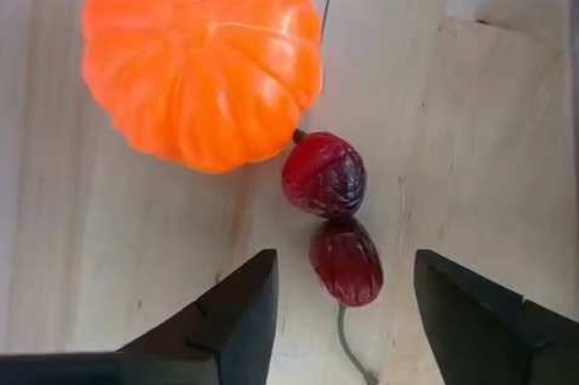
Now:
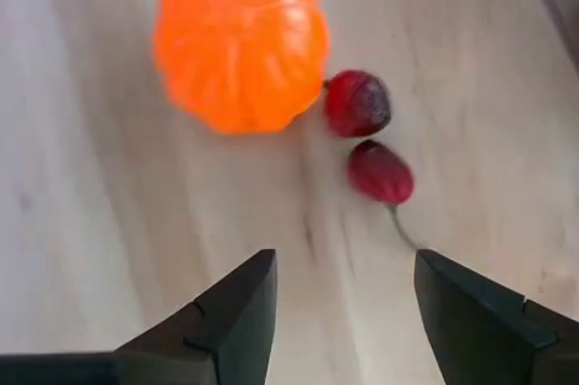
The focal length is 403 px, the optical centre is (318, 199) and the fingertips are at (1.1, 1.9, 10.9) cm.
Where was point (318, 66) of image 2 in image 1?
[291, 116]
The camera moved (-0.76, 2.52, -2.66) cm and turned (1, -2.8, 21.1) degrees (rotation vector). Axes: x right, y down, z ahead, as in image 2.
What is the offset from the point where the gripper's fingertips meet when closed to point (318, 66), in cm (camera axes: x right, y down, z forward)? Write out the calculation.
In image 1: (291, 116)
Lens distortion: small
Corrected for the turn = (291, 116) rotated by (-1, 2.8, -21.1) degrees = (284, 135)
Shift in y = 135 − 66 = 69 px
Pixels from centre = 135 − 199 = -64 px
Depth = (focal length × move down − pixels from centre × move ahead) ÷ shift = (403 × 2.52 − (-64) × (-2.66)) ÷ 69 = (1015.56 − 170.24) ÷ 69 = 845.32 ÷ 69 = 12.3 cm
Right of the camera = (x − centre x) × depth ÷ focal length = (318 − 318) × 12.3 ÷ 403 = 0.0 cm
Down from the camera = (y − centre y) × depth ÷ focal length = (66 − 199) × 12.3 ÷ 403 = -4.1 cm
Offset = (right, down, depth) − fingertips = (0.0, -4.1, 12.3) − (1.1, 1.9, 10.9) = (-1.1, -6.0, 1.4) cm
Would the fingertips close on that exact spot? no
